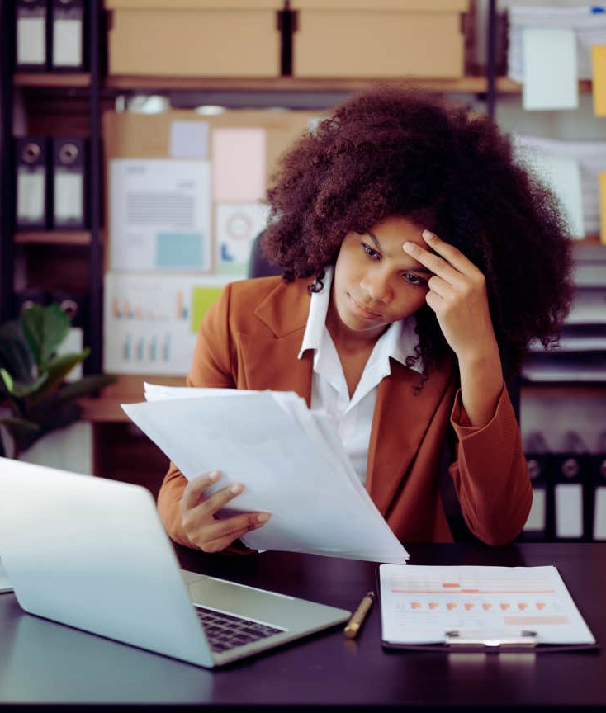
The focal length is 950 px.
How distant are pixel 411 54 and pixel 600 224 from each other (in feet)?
2.23

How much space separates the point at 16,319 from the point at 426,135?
144 centimetres

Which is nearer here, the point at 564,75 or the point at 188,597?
the point at 188,597

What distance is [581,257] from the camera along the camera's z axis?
2.75 m

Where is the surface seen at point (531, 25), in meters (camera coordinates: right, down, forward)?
(0.61, -0.88, 2.50)

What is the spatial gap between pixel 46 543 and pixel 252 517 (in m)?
0.24

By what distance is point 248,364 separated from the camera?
1.33m

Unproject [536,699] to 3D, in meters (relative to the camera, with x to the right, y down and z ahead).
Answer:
(0.18, 0.26, 0.72)

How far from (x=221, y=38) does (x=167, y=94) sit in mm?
309

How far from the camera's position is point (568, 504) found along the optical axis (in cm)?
246

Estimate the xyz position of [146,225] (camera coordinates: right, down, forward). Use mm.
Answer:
(-439, -367, 2649)

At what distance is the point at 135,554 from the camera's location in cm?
74

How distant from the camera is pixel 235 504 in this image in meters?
1.00

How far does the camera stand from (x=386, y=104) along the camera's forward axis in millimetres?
1336

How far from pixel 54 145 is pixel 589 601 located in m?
2.02

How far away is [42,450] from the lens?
258 cm

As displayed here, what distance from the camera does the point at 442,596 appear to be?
36.1 inches

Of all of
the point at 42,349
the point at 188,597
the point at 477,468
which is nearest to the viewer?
the point at 188,597

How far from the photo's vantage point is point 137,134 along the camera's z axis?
8.64 feet

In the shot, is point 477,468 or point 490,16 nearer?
point 477,468

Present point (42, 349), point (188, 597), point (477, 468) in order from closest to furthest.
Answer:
1. point (188, 597)
2. point (477, 468)
3. point (42, 349)

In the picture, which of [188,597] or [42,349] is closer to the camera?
[188,597]

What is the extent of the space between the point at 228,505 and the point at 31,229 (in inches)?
69.9
